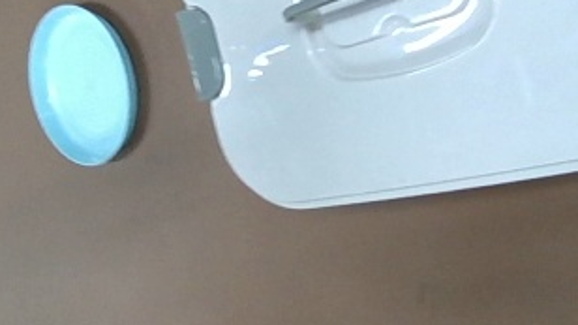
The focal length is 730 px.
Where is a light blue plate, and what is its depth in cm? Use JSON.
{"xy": [79, 66], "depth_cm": 85.7}
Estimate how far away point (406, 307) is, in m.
0.635
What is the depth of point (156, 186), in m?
0.815
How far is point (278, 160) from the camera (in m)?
0.490
